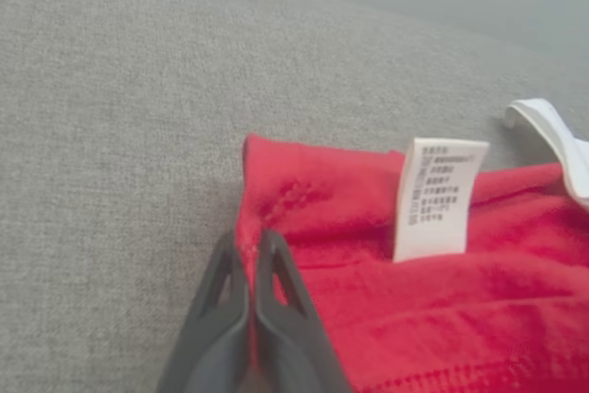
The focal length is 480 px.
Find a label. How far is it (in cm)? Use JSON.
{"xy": [438, 196], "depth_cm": 11.9}
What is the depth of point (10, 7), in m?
0.19
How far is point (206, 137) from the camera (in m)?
0.16
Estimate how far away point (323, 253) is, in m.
0.12
